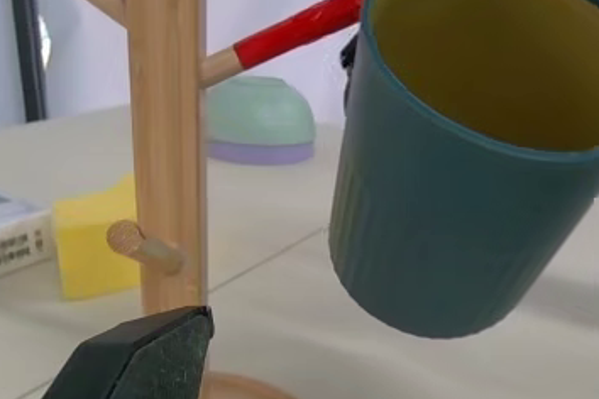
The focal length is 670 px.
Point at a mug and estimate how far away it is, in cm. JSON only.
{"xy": [486, 153], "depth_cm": 15.9}
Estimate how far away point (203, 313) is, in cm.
9.8
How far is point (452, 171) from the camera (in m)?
0.17
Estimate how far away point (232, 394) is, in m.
0.32
